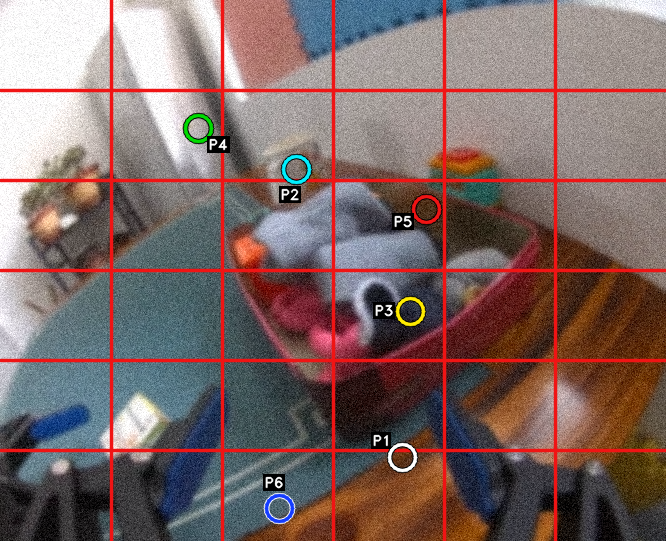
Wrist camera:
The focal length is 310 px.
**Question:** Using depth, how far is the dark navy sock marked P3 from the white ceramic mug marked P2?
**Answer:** 33.2 centimetres.

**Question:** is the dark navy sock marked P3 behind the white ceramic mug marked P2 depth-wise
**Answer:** No.

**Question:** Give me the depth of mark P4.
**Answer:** 129.6 centimetres.

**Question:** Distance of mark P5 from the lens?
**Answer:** 28.0 centimetres.

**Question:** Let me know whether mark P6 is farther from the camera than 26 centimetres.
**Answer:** No.

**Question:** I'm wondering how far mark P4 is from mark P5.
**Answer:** 140.3 centimetres.

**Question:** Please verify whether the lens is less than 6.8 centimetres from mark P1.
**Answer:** No.

